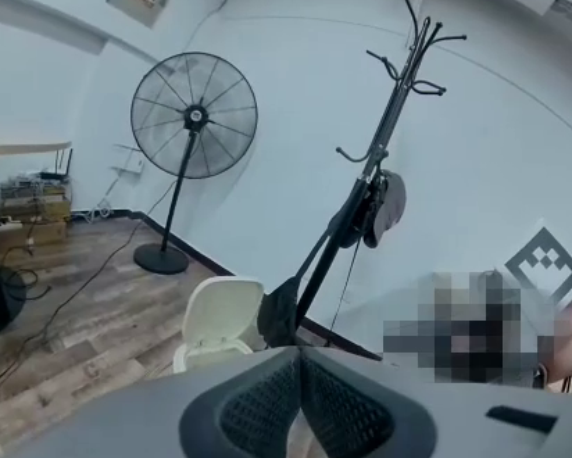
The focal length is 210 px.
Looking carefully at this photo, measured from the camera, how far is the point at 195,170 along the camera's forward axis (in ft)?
4.902

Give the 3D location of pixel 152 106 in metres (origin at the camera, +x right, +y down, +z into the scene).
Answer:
(-0.884, -0.815, 1.184)

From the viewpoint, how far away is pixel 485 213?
1053 millimetres

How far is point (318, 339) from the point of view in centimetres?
143.9

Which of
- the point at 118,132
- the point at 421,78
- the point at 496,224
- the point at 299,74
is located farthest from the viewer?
the point at 118,132

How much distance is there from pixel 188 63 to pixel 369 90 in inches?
49.42

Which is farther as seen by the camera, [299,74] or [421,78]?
[299,74]

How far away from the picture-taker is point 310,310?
4.973 ft

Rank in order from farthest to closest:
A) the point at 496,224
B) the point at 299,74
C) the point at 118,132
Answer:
the point at 118,132 > the point at 299,74 > the point at 496,224

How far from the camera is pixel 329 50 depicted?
137.8 centimetres

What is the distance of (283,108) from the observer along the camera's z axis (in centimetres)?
153.1

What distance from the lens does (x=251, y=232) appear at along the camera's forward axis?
1.666 m

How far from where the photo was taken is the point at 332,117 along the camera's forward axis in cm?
140.2

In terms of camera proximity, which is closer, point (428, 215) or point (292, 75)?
point (428, 215)

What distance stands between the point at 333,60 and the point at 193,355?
1.955 meters

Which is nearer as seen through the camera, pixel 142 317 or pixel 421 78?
pixel 142 317

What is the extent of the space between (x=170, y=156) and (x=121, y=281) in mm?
926

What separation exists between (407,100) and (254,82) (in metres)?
1.216

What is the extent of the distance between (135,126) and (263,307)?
136.0 cm

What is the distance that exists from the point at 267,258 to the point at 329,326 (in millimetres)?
709

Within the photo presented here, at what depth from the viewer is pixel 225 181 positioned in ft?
5.722

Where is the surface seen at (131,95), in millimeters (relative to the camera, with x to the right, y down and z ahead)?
(-1503, -1311, 1641)

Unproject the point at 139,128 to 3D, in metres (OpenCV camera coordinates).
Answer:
(-0.954, -0.664, 1.181)
